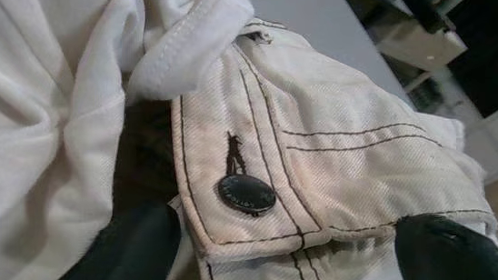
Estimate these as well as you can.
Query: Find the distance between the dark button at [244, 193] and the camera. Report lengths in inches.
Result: 4.0
